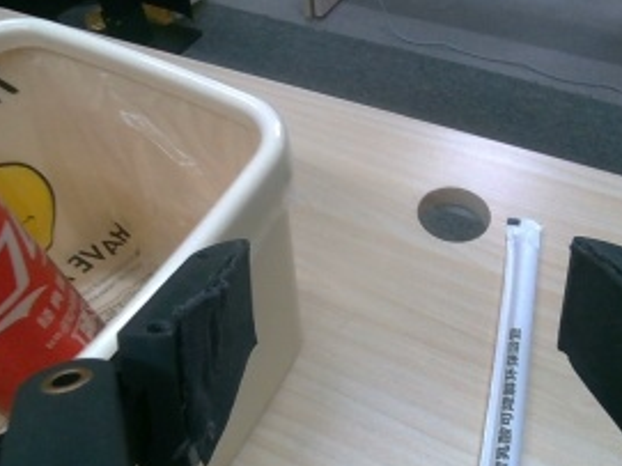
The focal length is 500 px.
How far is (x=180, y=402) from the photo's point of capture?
0.228ft

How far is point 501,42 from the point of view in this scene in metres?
1.531

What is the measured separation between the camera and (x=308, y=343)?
0.285m

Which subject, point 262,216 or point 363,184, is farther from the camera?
point 363,184

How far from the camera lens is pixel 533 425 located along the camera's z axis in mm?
244

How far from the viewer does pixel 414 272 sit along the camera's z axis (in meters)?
0.308

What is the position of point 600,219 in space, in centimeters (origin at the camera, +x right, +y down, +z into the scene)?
(19.6, -0.9, 31.9)

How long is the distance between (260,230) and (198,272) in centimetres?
9.0

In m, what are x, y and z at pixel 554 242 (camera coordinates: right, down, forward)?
(0.159, 0.006, 0.312)

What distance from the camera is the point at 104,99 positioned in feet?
0.776

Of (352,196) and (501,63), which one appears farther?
(501,63)

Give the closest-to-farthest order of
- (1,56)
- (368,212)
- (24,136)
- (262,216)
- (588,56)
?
(262,216)
(1,56)
(24,136)
(368,212)
(588,56)

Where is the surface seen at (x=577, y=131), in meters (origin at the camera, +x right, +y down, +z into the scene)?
(0.709, -0.270, 1.262)

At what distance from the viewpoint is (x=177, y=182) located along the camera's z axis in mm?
251

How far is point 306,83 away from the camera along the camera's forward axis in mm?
1461

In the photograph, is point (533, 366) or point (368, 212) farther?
point (368, 212)

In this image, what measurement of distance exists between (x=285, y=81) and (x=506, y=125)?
2.099 ft

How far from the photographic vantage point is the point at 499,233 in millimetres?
320

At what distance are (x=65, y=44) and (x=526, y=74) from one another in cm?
146.5

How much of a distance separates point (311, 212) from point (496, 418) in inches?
6.90

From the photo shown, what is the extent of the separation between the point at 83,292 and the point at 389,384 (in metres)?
0.185

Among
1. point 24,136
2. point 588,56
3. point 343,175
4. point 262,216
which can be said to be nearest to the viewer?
point 262,216

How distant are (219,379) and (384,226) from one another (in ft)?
0.856
